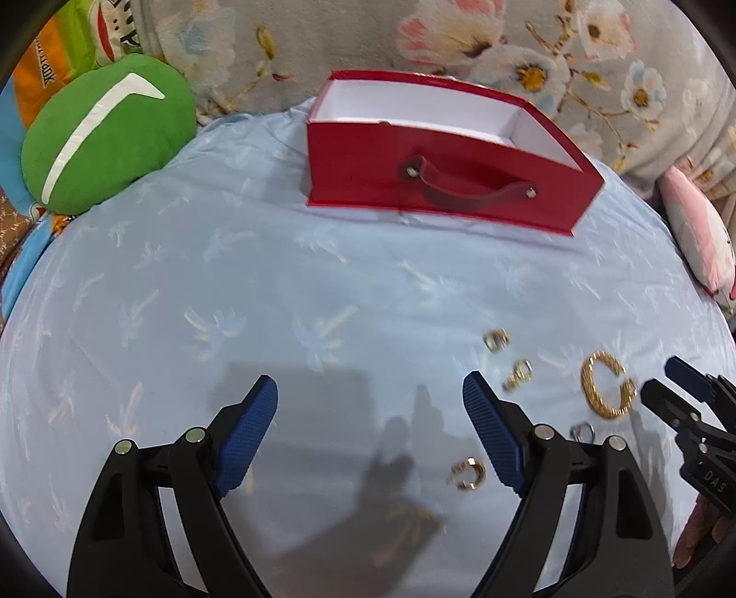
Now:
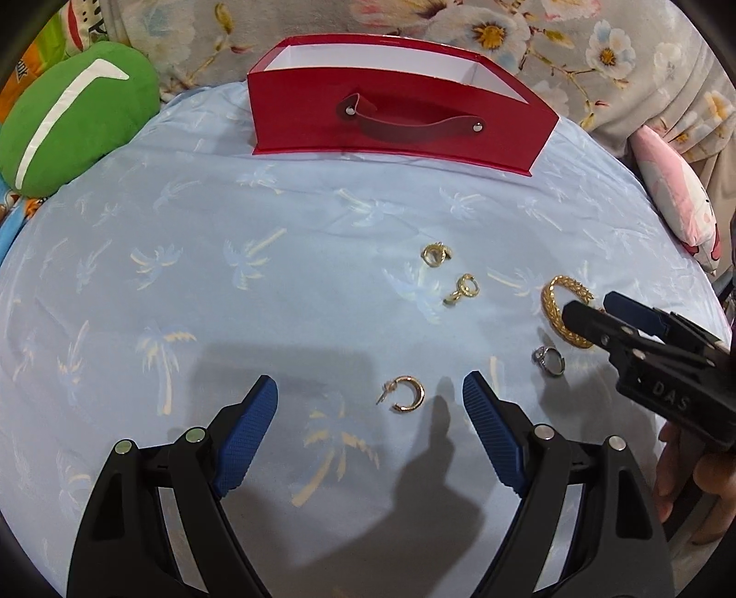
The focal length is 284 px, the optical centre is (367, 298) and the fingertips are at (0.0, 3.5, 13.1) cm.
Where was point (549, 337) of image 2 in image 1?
[585, 413]
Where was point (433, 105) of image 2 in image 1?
[488, 167]
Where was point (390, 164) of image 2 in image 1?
[448, 231]
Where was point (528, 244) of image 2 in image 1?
[572, 319]
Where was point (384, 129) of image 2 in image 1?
[446, 198]
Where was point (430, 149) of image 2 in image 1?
[483, 211]
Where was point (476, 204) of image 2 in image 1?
[527, 276]
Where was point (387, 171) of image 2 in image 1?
[446, 240]
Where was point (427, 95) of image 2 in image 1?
[485, 159]
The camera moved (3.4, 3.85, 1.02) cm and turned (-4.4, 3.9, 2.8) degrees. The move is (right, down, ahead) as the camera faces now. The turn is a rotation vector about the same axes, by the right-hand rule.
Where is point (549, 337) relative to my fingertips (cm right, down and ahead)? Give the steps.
In image 1: (585, 413)
Lens distortion: too large to triangulate
Depth by eye ≈ 15.5 cm
Right of the camera ≈ 11.7 cm
Down from the camera ≈ 2.5 cm
Offset = (right, down, depth) - fingertips = (11.7, 2.5, 15.5) - (0.0, 3.5, 13.1) = (11.7, -1.0, 2.4) cm
Would the fingertips close on that exact spot? no
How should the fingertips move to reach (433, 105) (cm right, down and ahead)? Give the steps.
In image 1: (488, 167)
Lens distortion: too large to triangulate
Depth by eye ≈ 21.7 cm
Right of the camera ≈ 6.1 cm
Down from the camera ≈ -18.2 cm
Offset = (right, down, depth) - fingertips = (6.1, -18.2, 21.7) - (0.0, 3.5, 13.1) = (6.1, -21.7, 8.6) cm
Would the fingertips close on that exact spot? no
